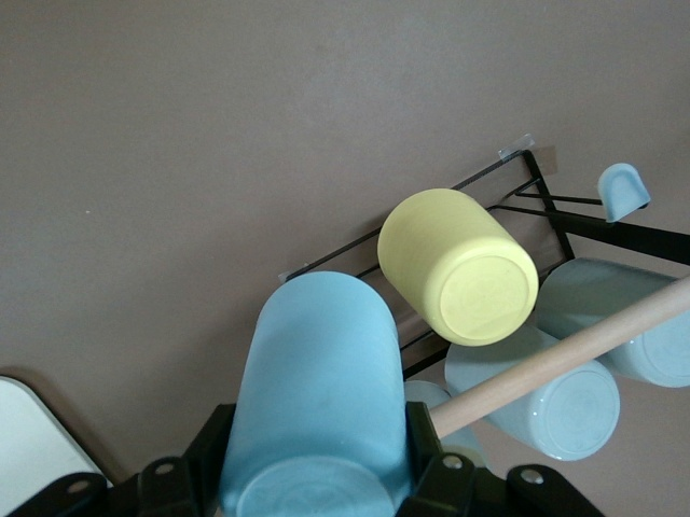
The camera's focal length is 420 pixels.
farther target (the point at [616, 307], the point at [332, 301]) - The point at [616, 307].
